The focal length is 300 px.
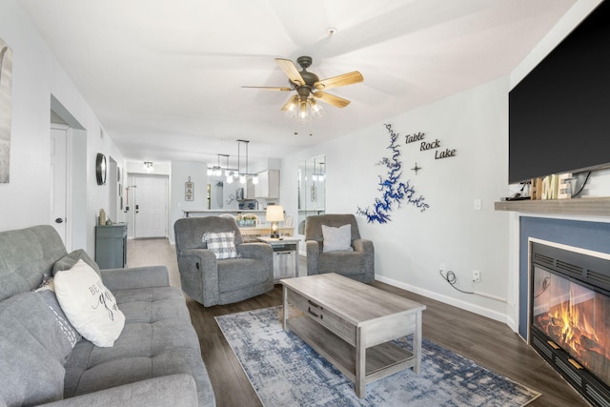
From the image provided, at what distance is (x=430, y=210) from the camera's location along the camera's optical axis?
3.70 meters

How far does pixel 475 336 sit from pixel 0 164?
11.8 ft

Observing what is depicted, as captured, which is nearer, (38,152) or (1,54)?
(1,54)

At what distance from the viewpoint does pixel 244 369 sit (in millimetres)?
2051

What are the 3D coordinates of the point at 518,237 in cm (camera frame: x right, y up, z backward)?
(192, -31, -268)

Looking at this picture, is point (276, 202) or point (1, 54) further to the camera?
point (276, 202)

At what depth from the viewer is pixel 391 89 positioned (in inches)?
125

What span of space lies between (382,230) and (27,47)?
4130 mm

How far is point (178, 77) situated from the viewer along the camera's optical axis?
9.45 ft

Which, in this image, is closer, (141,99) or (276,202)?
(141,99)

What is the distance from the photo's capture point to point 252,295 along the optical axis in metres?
3.51

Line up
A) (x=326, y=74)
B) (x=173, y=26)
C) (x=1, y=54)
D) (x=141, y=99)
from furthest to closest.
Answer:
(x=141, y=99)
(x=326, y=74)
(x=173, y=26)
(x=1, y=54)

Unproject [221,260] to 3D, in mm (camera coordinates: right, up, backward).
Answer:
(-986, -676, -3531)

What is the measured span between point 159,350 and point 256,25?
205 cm

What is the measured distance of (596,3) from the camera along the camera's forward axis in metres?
1.72

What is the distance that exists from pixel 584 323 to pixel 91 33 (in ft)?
12.7

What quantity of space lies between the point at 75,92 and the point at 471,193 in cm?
436

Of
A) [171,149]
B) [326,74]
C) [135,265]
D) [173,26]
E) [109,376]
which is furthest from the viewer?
[171,149]

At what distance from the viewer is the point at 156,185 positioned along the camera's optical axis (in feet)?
31.5

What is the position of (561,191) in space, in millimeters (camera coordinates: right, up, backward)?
(1678, 81, -1951)

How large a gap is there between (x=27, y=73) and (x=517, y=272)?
4137 millimetres

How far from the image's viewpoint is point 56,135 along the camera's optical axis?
3.53 metres

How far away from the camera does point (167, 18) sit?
200cm
